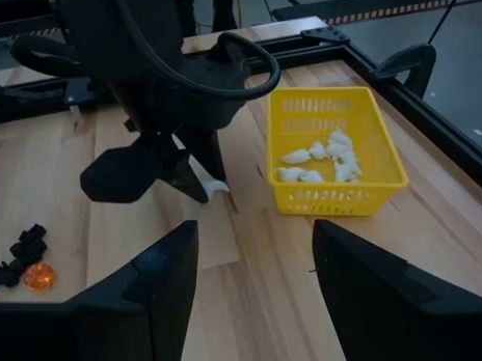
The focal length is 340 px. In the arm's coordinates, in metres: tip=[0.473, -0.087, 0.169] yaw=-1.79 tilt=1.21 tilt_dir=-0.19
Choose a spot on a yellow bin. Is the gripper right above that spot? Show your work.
Yellow bin: pixel (308, 110)
Spot straight below the gripper: below the picture
Error right in the picture ≈ 0.078 m
Error up in the picture ≈ 0.272 m
Picture right, in the arm's axes = (cos(yaw), sin(yaw)) = (cos(-1.79), sin(-1.79)) = (-0.217, -0.976)
Picture up, in the arm's axes = (-sin(yaw), cos(yaw)) = (0.976, -0.217)
Move = error right * picture right + error up * picture up = 0.078 * (-0.217, -0.976) + 0.272 * (0.976, -0.217) = (0.249, -0.135) m
Target = tip + move = (0.473, -0.087) + (0.249, -0.135) = (0.722, -0.222) m
Distance to move = sqrt(0.249^2 + (-0.135)^2) = 0.283 m
Lined up (within 0.02 m)? 0.283 >= 0.02, so no
